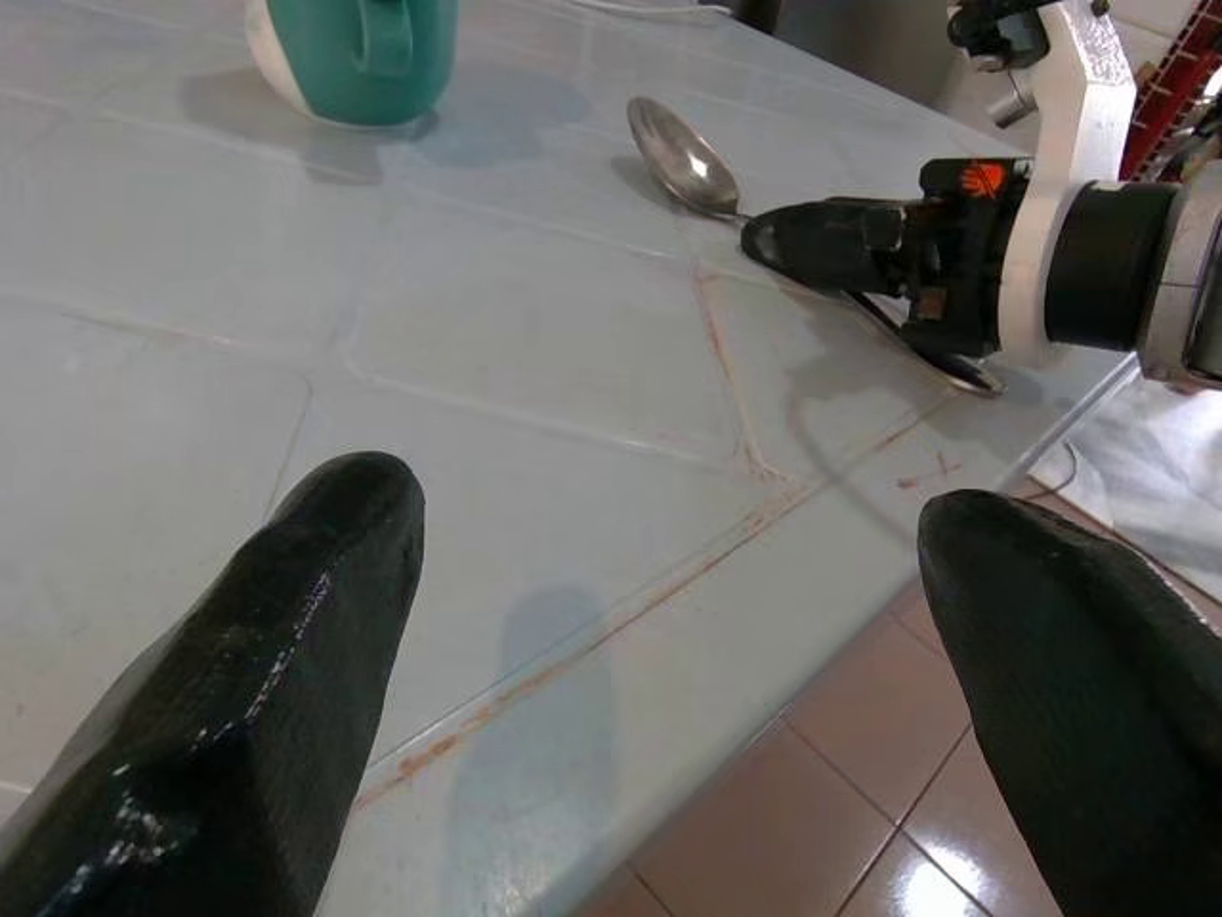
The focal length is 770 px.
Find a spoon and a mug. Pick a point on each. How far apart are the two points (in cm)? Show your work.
Spoon: pixel (682, 159), depth ≈ 31.1 cm
Mug: pixel (358, 52), depth ≈ 26.4 cm
Gap across the image ≈ 11.8 cm
Depth gap = 31.1 − 26.4 = 4.7 cm
Straight-line distance = √(gap across the image² + depth gap²) = √(11.8² + 4.7²) = 12.7 cm
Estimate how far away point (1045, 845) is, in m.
0.073
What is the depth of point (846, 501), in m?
0.207
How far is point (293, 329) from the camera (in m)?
0.203
